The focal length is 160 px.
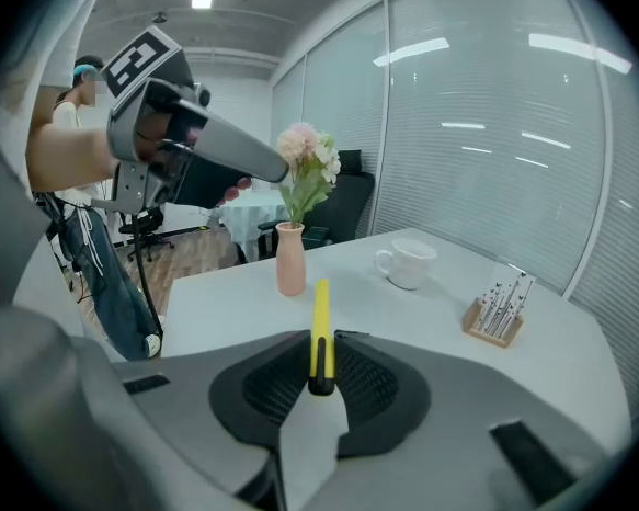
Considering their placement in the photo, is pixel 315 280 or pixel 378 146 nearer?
pixel 315 280

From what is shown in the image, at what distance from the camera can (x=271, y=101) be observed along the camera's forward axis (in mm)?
2112

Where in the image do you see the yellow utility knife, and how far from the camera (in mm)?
[321, 320], 128 mm

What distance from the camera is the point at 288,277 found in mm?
297

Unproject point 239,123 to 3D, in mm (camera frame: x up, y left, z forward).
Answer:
(2145, 1311, 2094)

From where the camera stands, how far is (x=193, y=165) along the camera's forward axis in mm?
121

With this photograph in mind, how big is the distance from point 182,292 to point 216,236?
8.940ft

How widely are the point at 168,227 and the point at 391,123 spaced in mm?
3581

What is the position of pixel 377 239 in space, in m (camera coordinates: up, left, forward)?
(0.061, -0.225, 0.617)

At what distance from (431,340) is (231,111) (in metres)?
3.42

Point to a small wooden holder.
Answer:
(488, 336)

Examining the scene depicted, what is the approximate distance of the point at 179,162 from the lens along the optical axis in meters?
0.12

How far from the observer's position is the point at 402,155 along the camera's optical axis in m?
0.77

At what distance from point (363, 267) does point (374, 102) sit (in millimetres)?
1094

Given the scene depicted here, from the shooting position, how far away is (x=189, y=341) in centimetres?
19.8

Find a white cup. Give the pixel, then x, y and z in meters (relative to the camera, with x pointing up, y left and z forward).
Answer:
(408, 262), at (-0.016, -0.184, 0.319)

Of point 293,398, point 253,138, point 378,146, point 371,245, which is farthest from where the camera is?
point 378,146

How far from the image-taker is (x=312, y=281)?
363mm

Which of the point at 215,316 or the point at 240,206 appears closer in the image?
the point at 215,316

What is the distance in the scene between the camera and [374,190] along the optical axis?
3.273 ft
